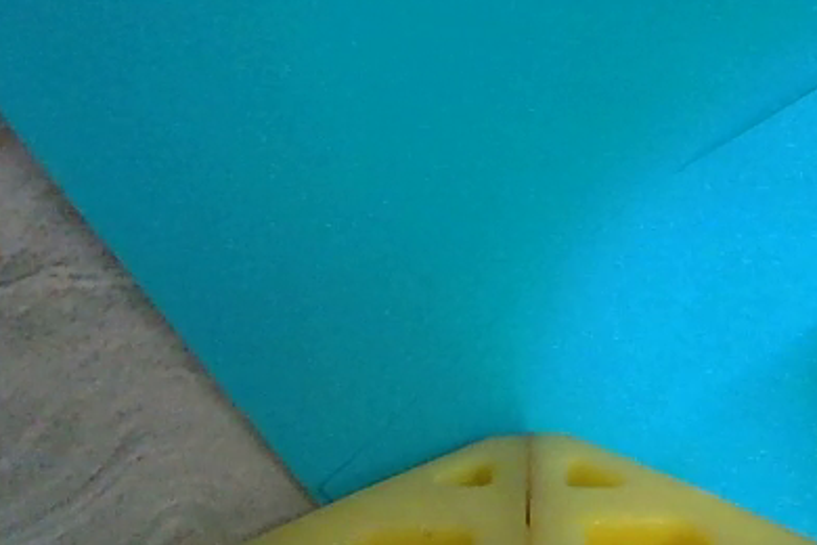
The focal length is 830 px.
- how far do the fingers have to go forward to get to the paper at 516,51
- 0.01 m.
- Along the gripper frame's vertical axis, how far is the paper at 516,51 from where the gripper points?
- 0.05 m up.
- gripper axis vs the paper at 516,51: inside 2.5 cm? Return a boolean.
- False
